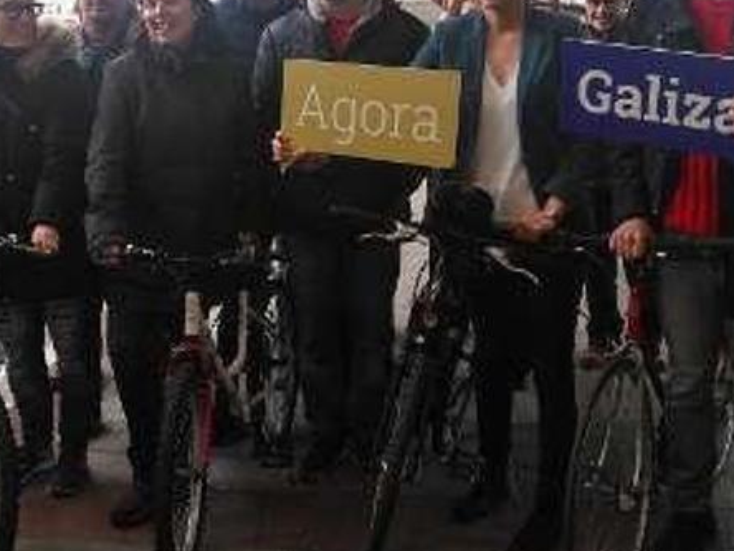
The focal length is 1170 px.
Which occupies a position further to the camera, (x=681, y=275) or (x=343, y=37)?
(x=343, y=37)

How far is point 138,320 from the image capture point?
3760 millimetres

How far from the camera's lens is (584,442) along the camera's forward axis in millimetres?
3305

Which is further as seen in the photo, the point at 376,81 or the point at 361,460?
the point at 361,460

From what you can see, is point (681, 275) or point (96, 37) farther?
point (96, 37)

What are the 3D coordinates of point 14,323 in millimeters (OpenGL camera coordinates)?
(-1224, -167, -3972)

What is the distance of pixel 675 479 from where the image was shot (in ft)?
12.0

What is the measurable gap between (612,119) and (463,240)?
1.68 feet

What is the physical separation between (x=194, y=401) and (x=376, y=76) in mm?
1110

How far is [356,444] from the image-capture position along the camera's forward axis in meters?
4.33

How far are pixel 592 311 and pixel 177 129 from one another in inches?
79.5

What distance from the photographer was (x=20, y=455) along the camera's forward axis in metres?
4.20

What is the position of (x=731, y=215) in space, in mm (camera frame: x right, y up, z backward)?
(977, 161, -3212)

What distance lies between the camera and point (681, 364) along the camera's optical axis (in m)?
3.40

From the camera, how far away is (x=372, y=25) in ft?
12.7

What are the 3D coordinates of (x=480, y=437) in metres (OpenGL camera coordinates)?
(0.39, -0.56, -4.07)

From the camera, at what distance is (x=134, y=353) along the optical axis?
12.4 feet

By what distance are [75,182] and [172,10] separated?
68 centimetres

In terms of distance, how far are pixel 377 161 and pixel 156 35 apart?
0.83 meters

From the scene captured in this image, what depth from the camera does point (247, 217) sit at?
12.7ft

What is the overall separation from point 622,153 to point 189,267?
50.9 inches
